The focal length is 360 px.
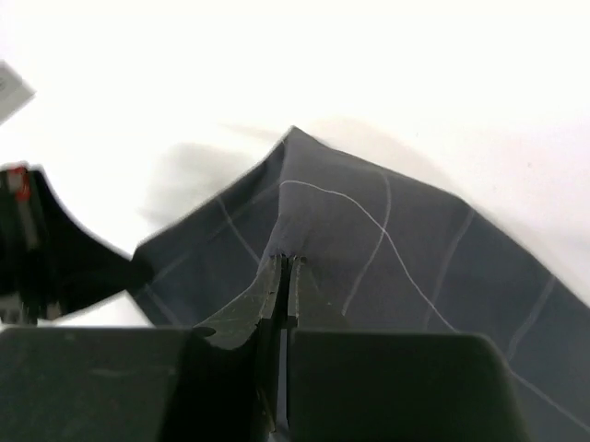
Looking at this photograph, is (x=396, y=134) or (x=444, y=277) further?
(x=396, y=134)

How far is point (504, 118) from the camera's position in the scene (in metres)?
0.329

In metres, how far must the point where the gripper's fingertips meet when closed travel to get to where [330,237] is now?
0.169

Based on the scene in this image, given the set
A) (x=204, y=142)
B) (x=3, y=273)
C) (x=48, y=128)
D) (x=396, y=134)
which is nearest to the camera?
(x=3, y=273)

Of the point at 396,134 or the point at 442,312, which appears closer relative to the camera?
the point at 442,312

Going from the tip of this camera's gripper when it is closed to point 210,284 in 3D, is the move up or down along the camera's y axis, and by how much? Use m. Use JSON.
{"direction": "down", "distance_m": 0.040}

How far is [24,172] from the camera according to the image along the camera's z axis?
0.702ft

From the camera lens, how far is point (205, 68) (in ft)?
1.310

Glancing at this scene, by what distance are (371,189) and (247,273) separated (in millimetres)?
137

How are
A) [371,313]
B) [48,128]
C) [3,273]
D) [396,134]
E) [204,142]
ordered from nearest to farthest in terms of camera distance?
[3,273], [371,313], [396,134], [204,142], [48,128]

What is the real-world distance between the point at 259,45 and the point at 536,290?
0.358m

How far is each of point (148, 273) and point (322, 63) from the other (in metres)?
0.263

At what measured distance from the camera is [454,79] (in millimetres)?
341

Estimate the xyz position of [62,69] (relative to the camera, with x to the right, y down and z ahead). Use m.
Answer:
(-0.298, -0.184, 0.443)

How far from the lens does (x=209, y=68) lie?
398 millimetres

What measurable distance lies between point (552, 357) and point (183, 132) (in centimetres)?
41.0

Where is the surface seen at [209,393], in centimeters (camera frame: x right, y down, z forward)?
(-1.2, 2.2, 4.4)

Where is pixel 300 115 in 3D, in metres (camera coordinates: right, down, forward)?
(-0.003, -0.105, 0.371)

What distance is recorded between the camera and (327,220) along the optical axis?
0.320 metres

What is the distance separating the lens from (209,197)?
15.19 inches

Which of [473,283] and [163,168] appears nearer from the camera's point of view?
[473,283]

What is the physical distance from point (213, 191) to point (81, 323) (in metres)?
0.216

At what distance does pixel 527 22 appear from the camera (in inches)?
13.05

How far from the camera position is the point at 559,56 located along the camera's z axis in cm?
32.4

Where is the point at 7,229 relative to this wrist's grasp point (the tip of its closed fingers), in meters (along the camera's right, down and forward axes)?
(-0.165, -0.012, 0.058)

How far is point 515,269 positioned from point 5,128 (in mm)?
601

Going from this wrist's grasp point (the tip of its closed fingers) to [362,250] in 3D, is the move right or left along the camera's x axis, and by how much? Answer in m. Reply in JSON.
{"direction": "right", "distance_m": 0.058}
